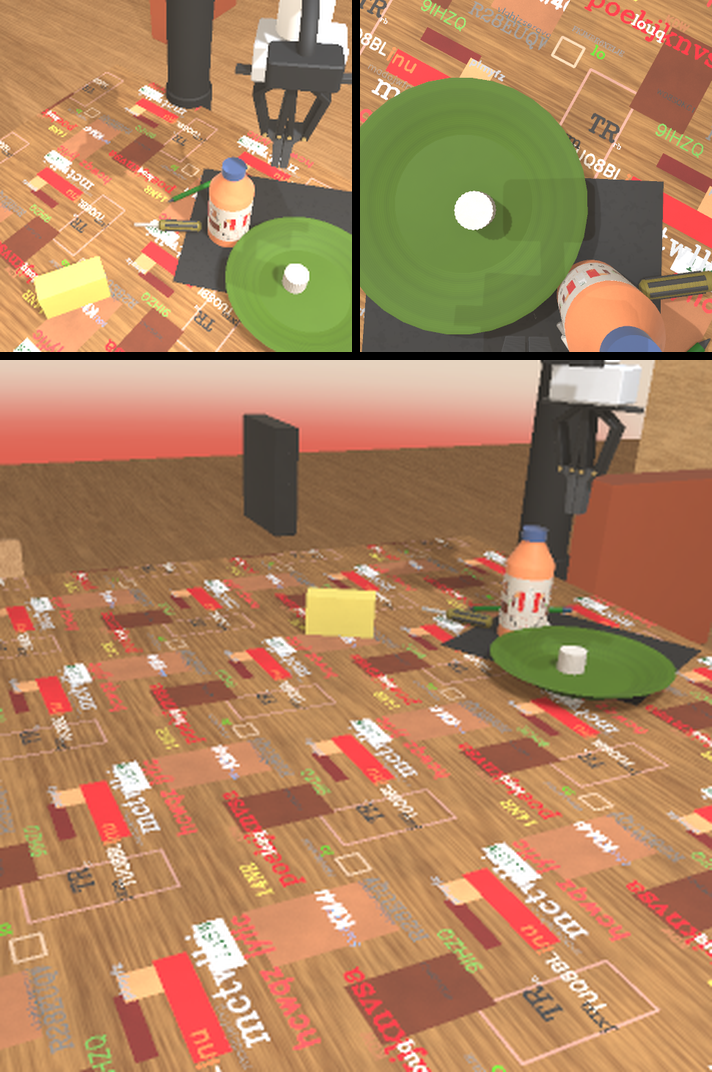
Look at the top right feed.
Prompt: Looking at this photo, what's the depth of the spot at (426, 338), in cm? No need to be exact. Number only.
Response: 32

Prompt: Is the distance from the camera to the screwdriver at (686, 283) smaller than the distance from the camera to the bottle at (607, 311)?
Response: nope

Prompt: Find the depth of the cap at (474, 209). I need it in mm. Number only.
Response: 297

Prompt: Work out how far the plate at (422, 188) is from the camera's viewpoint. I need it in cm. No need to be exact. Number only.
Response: 32

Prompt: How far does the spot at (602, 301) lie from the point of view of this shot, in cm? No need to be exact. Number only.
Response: 22

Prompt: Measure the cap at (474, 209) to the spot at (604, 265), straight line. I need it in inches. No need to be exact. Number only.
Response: 4

